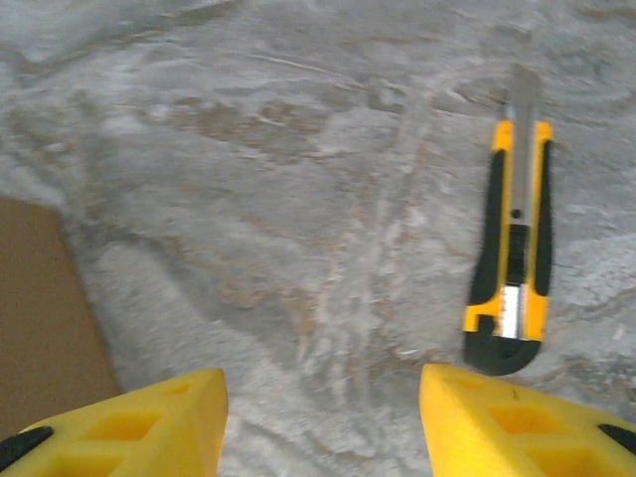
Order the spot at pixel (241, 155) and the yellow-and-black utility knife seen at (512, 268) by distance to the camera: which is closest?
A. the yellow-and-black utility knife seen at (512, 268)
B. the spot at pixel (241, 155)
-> A
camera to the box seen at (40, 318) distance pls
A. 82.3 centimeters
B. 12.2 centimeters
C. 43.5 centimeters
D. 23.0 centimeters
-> D
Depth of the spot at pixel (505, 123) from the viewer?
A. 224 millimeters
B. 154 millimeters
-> A
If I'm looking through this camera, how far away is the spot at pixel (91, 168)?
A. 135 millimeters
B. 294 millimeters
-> B
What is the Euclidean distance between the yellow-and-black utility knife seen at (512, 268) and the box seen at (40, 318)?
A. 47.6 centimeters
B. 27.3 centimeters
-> B
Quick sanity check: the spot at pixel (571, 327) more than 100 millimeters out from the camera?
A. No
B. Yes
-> B
